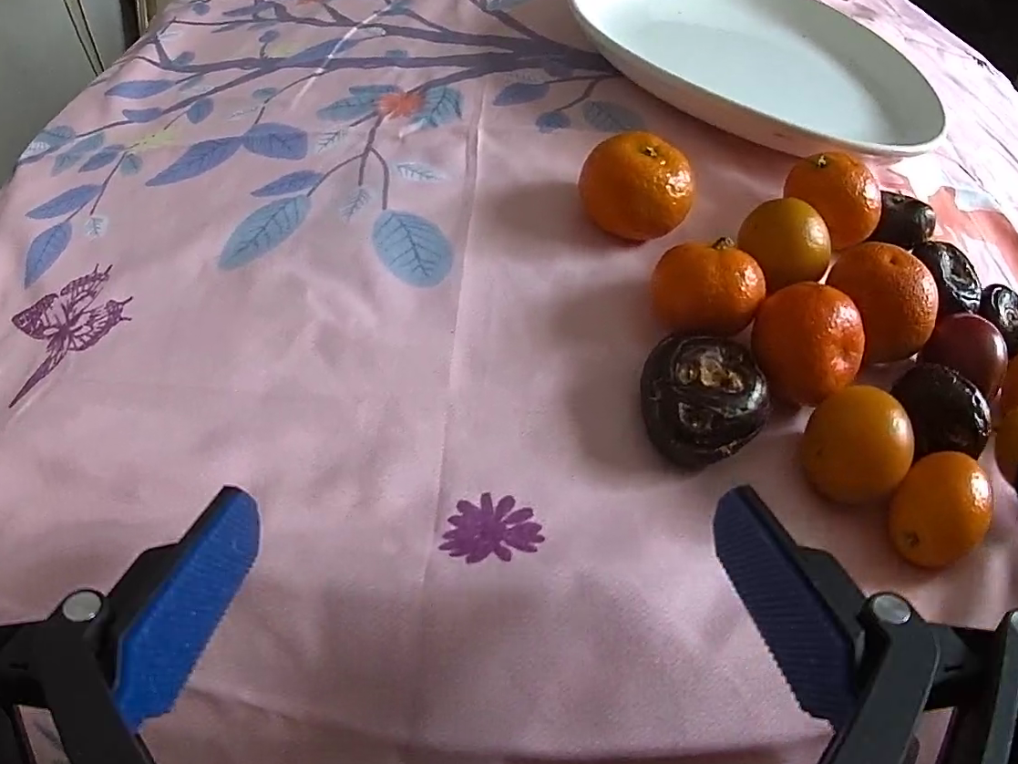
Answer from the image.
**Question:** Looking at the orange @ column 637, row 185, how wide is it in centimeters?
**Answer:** My estimate is 4.3cm.

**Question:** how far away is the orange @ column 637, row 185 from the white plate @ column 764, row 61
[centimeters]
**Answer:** They're about 21.4cm apart.

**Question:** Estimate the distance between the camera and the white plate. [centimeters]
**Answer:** I'd say 30.7cm.

